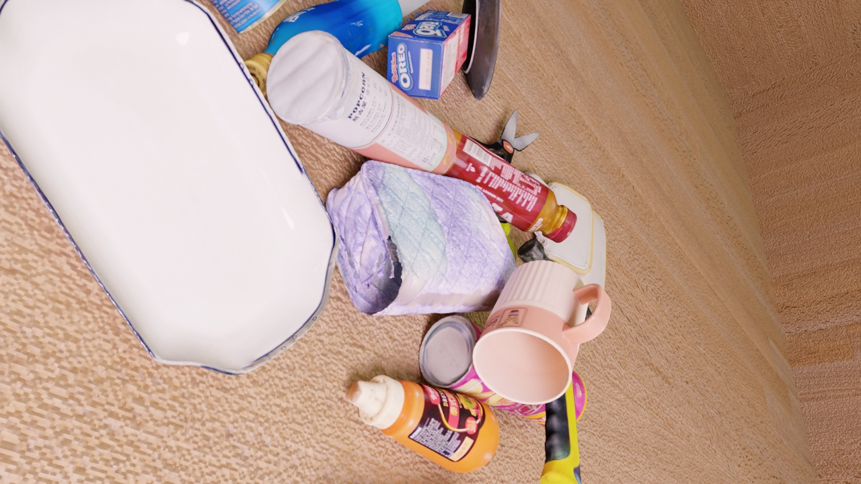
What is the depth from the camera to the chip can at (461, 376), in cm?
63.5
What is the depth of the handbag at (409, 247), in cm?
58.0
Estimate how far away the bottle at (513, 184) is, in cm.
67.9
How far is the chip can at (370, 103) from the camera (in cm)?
54.3
